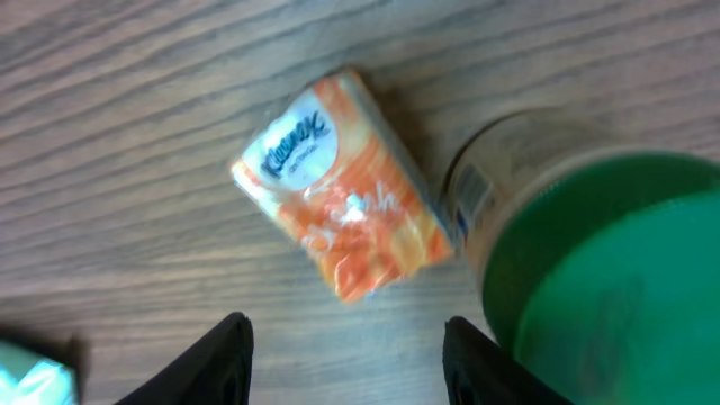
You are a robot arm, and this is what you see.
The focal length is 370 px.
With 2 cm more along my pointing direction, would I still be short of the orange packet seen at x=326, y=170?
yes
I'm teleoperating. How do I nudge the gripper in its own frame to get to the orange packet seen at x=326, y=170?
left: 1.0 cm; up: 3.0 cm; forward: 4.1 cm
